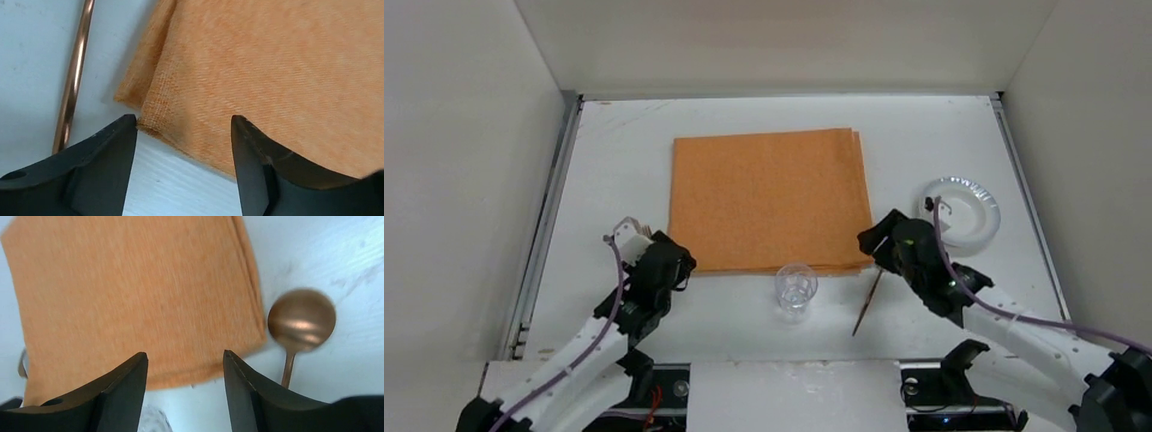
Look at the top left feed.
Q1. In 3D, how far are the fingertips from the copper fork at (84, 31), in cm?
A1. 7.7

